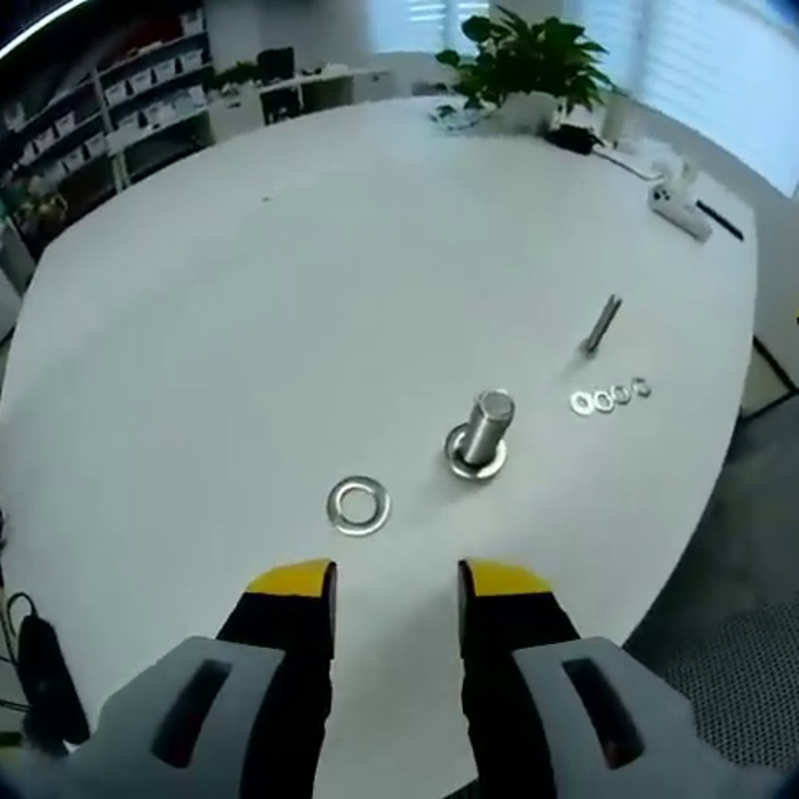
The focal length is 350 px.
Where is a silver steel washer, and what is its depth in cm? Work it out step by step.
Location: (345, 525)
Endpoints: (327, 506), (390, 506)
Span in the image = 390 - 327 = 63 px
True span ≈ 3.7 cm
Depth = focal length · true span / span in the image = 350 · 3.7 / 63 = 20.6 cm
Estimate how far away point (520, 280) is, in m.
0.303
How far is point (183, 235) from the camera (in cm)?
38.5
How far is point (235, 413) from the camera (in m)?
0.235
